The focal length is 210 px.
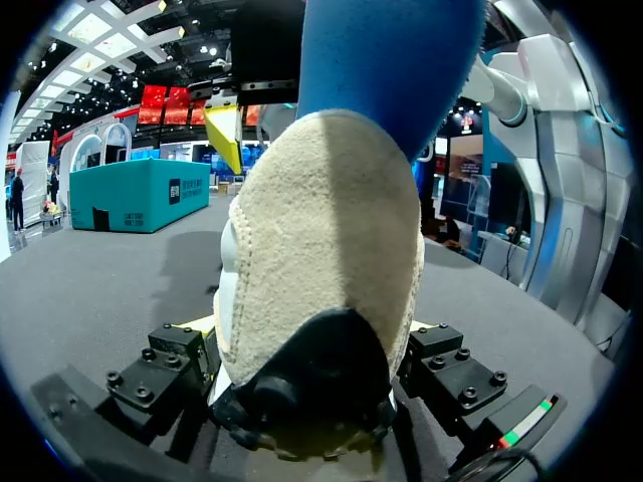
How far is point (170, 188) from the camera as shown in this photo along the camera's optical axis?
36.5 centimetres

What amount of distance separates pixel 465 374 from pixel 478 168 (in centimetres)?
405.2

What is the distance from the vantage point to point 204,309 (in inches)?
5.94

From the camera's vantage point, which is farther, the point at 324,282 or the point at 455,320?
the point at 455,320

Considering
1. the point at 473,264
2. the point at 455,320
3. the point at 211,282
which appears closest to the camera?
the point at 455,320

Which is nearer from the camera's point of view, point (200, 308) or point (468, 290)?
point (200, 308)

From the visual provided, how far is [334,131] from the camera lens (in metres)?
0.052

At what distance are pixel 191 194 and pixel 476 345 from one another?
0.622 metres

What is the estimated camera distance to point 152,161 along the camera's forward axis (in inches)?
10.94

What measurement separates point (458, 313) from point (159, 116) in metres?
7.113

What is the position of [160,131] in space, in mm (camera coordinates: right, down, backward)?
(-4495, -3177, -4332)

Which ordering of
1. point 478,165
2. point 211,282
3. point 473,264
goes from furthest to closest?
point 478,165, point 473,264, point 211,282

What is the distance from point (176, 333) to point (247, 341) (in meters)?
0.038

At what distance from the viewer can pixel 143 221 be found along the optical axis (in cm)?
29.8

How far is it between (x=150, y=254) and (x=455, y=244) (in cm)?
412.0

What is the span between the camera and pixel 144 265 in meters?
0.198

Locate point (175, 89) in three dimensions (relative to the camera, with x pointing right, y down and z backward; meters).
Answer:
(-4.031, -4.343, -3.944)

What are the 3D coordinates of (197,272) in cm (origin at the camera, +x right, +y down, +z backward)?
(-13.0, 3.6, -20.9)

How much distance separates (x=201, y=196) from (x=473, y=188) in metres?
2.677

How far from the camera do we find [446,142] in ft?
11.597

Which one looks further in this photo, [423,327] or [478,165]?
[478,165]

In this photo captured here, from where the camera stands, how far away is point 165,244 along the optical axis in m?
0.272

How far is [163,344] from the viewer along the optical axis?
0.183 ft
